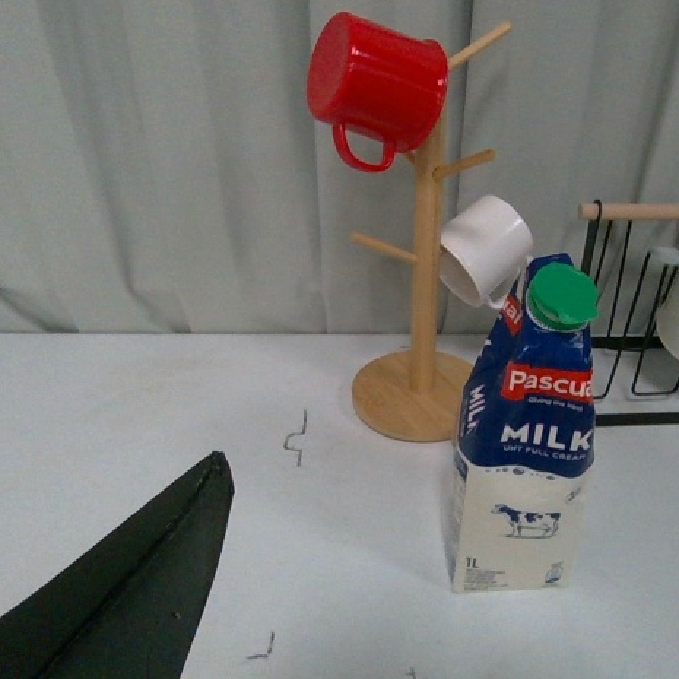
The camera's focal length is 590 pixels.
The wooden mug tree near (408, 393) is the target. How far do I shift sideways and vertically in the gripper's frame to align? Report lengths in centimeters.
It's 0.6 centimeters to the left and 23.5 centimeters down.
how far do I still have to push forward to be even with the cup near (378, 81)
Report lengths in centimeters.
About 30.3 centimeters along the axis.
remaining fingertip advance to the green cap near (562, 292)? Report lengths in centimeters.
I'd say 16.2 centimeters.
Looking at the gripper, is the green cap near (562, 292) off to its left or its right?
Going by the photo, right.
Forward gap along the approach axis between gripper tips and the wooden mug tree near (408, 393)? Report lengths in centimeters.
35.0 centimeters.
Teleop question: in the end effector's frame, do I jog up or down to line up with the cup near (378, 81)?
In the tool frame, the vertical direction toward the cup near (378, 81) is up.
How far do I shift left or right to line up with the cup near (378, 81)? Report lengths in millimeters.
My estimate is 25 millimeters to the left.
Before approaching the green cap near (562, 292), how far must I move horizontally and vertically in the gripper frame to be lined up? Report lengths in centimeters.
The sideways and vertical offset from the gripper's axis to the green cap near (562, 292) is 6.3 centimeters to the right and 4.5 centimeters down.
